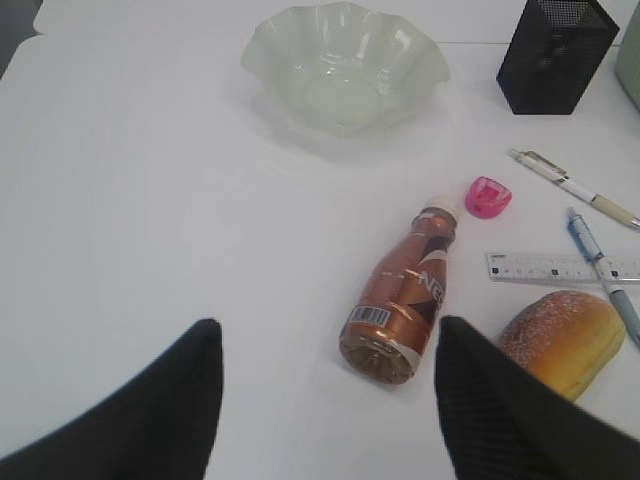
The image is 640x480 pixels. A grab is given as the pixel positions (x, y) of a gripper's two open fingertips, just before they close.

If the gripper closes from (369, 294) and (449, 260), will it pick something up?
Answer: No

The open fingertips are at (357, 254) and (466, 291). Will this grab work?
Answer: Yes

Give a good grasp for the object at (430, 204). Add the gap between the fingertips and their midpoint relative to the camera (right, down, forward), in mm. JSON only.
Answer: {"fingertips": [[366, 257], [456, 297]], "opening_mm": 75, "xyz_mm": [71, 42, 388]}

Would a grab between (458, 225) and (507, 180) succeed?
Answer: Yes

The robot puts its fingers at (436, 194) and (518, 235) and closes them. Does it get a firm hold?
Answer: No

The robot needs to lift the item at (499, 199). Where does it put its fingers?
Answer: [[456, 190], [515, 215]]

